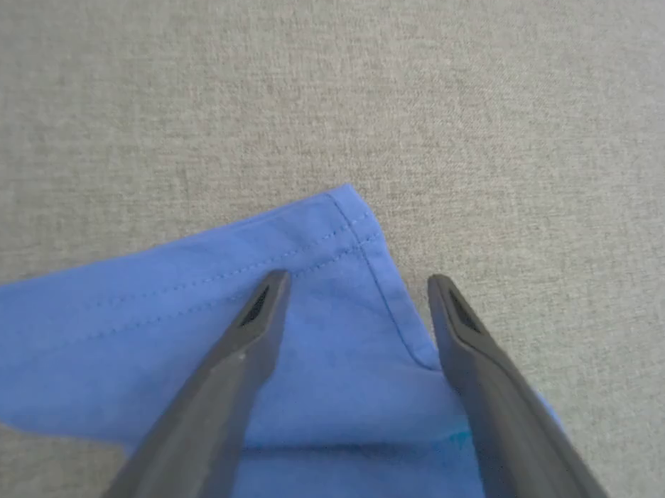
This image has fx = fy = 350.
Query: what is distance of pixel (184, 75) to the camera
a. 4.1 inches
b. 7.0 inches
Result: a. 4.1 inches
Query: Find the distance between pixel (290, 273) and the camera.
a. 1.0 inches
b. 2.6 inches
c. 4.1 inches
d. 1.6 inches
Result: c. 4.1 inches
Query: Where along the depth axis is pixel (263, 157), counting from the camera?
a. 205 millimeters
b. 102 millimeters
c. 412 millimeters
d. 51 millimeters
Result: b. 102 millimeters
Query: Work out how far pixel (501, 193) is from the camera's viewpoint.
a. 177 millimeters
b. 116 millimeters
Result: b. 116 millimeters
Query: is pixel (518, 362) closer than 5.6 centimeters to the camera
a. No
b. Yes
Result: a. No
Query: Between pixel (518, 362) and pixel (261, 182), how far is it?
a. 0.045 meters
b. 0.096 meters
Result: b. 0.096 meters
